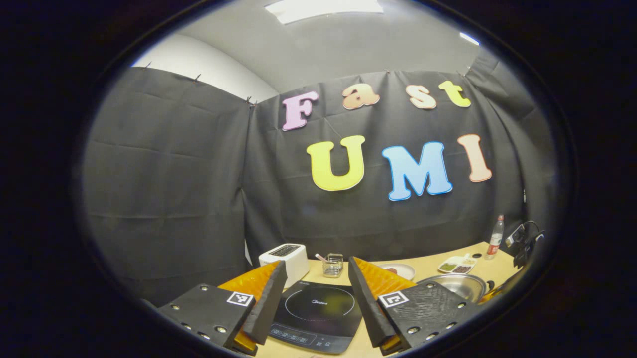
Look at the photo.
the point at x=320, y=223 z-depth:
88 cm
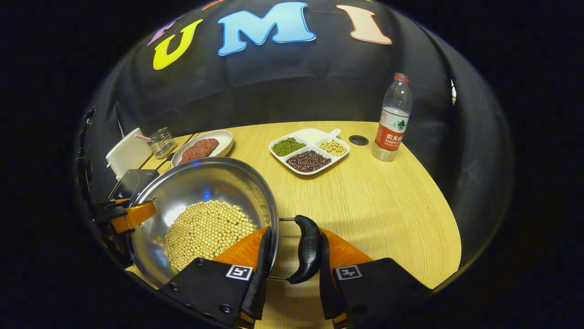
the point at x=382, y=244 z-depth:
16 cm
